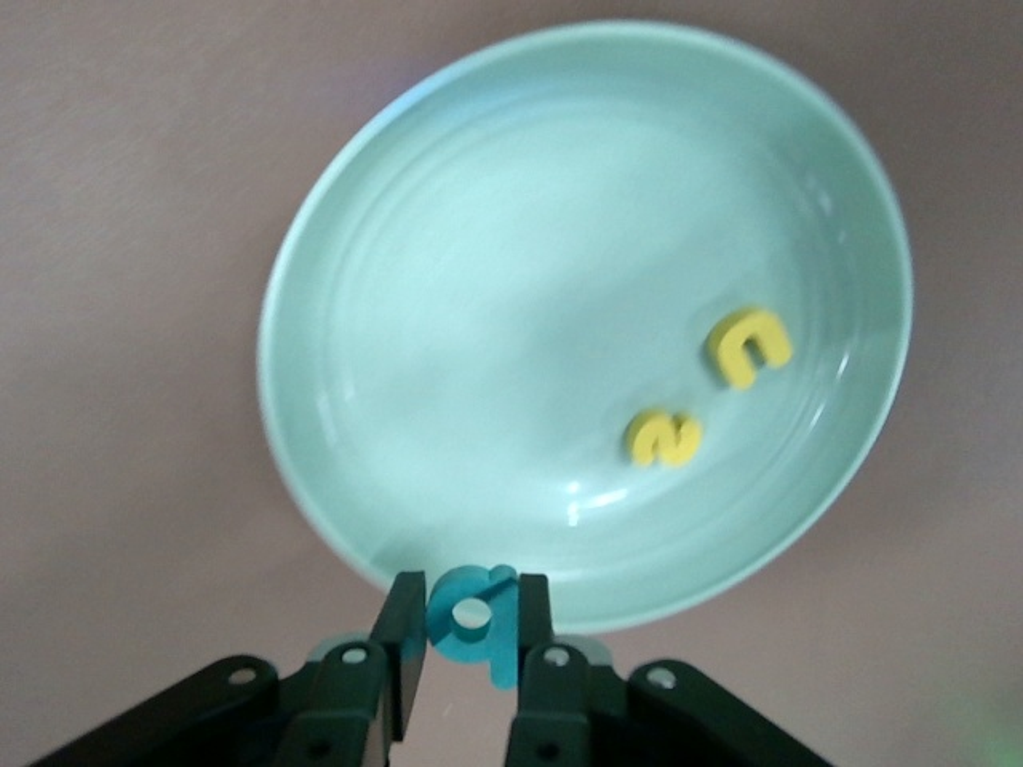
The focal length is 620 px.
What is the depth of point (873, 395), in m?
0.20
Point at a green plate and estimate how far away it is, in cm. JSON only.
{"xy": [480, 286], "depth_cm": 19.2}
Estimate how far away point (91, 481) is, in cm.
21.4
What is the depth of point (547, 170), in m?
0.18
